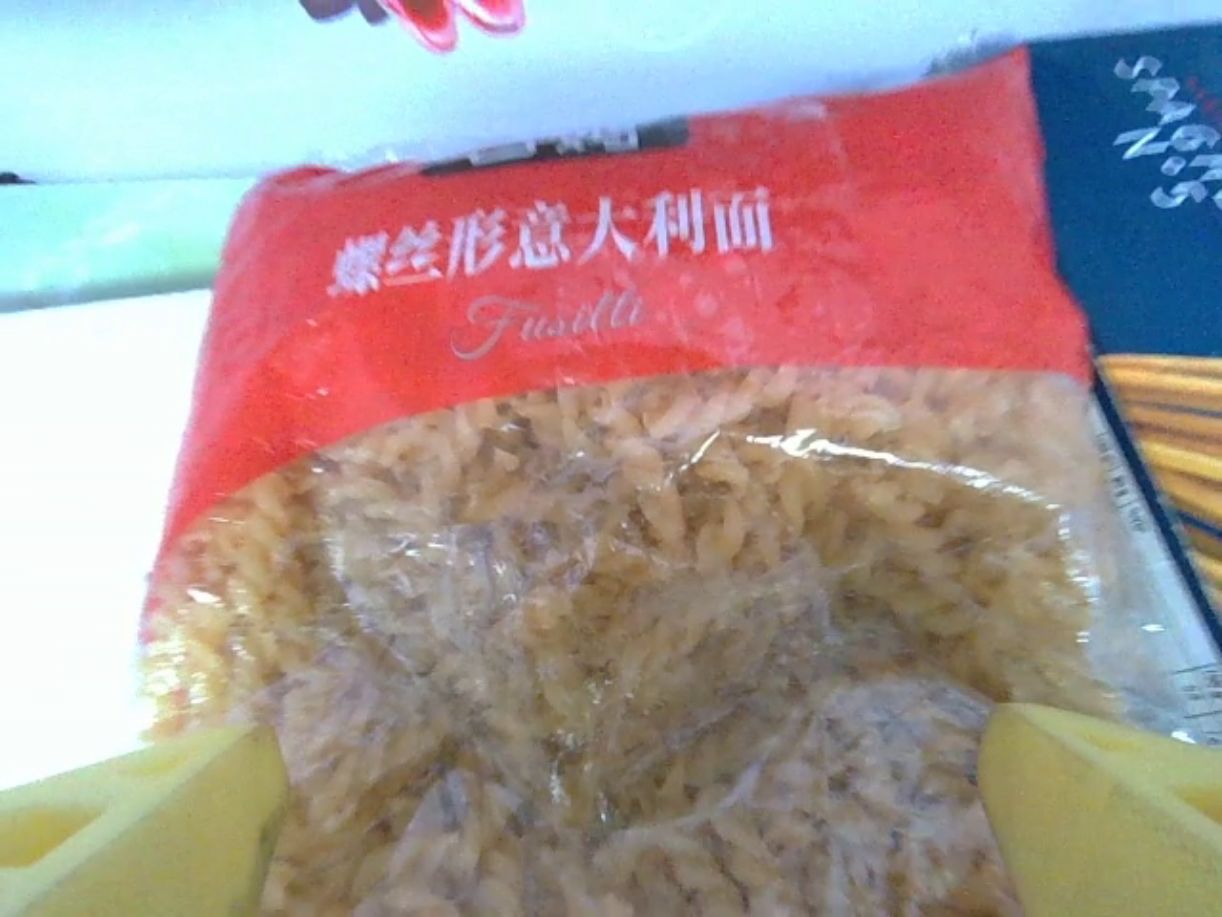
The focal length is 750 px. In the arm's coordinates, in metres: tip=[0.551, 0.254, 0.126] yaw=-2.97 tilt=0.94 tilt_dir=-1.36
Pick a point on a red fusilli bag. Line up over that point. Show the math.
Red fusilli bag: at (631, 383)
Spot straight below the gripper: (637, 767)
Offset right in the picture ≈ 0.002 m
Offset up in the picture ≈ 0.052 m
Picture right, in the arm's axes = (cos(yaw), sin(yaw)) = (cos(-2.97), sin(-2.97)) = (-0.985, -0.171)
Picture up, in the arm's axes = (-sin(yaw), cos(yaw)) = (0.171, -0.985)
Move = offset right · picture right + offset up · picture up = 0.002 · (-0.985, -0.171) + 0.052 · (0.171, -0.985) = (0.007, -0.052) m
Goal = tip + move = (0.551, 0.254) + (0.007, -0.052) = (0.558, 0.202) m
Distance to move = √(0.007² + (-0.052)²) = 0.052 m
Lined up to begin with (within 0.02 m)? 0.052 ≥ 0.02, so no
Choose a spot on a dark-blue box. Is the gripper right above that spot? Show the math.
Dark-blue box: at (1146, 211)
Spot straight below the gripper: (637, 767)
Offset right in the picture ≈ 0.101 m
Offset up in the picture ≈ 0.095 m
Picture right, in the arm's axes = (cos(yaw), sin(yaw)) = (cos(-2.97), sin(-2.97)) = (-0.985, -0.171)
Picture up, in the arm's axes = (-sin(yaw), cos(yaw)) = (0.171, -0.985)
Move = offset right · picture right + offset up · picture up = 0.101 · (-0.985, -0.171) + 0.095 · (0.171, -0.985) = (-0.083, -0.111) m
Goal = tip + move = (0.551, 0.254) + (-0.083, -0.111) = (0.468, 0.143) m
Distance to move = √((-0.083)² + (-0.111)²) = 0.139 m
Lined up (within 0.02 m)? 0.139 ≥ 0.02, so no
